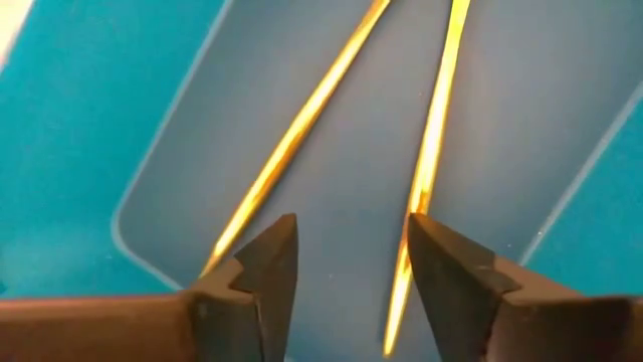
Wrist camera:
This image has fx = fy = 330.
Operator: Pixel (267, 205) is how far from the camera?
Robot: 15.0 cm.
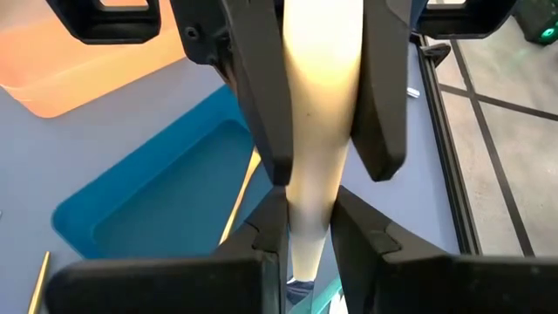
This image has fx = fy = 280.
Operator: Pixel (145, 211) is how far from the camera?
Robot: 33.4 cm.
